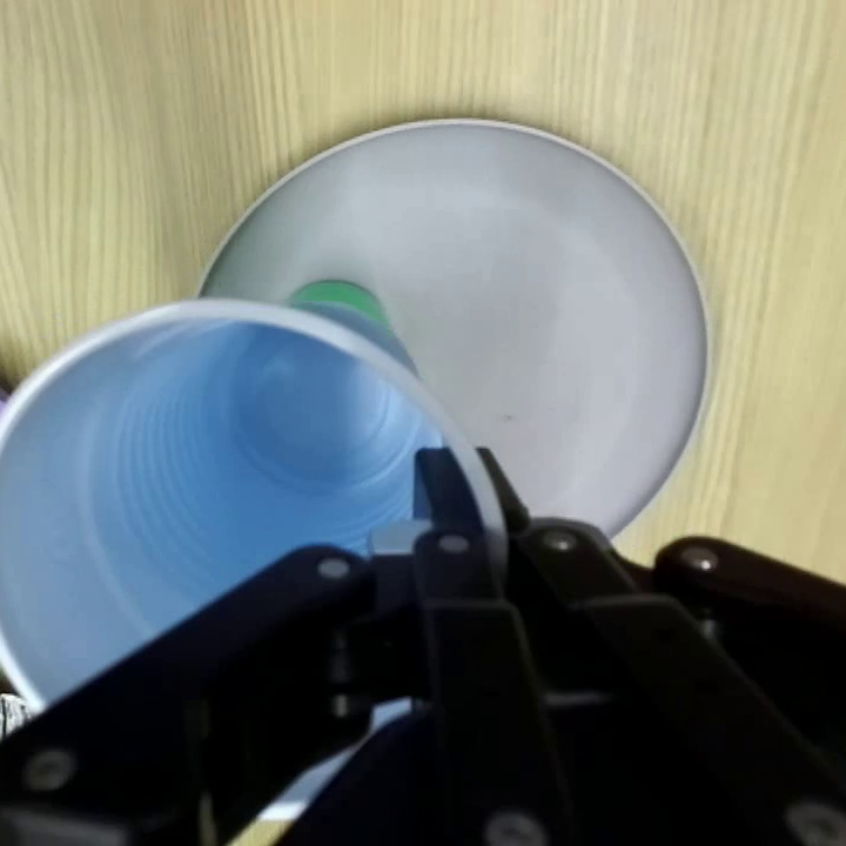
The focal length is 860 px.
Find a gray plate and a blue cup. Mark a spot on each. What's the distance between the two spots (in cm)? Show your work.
Gray plate: pixel (515, 254), depth ≈ 41.7 cm
Blue cup: pixel (202, 444), depth ≈ 23.8 cm
Offset in the image plane ≈ 15.7 cm
Depth offset = 41.7 - 23.8 = 17.9 cm
Straight-line distance = √(offset in the image plane² + depth offset²) = √(15.7² + 17.9²) = 23.8 cm
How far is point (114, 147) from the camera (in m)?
0.408
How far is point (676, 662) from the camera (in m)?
0.091
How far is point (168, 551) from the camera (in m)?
0.209
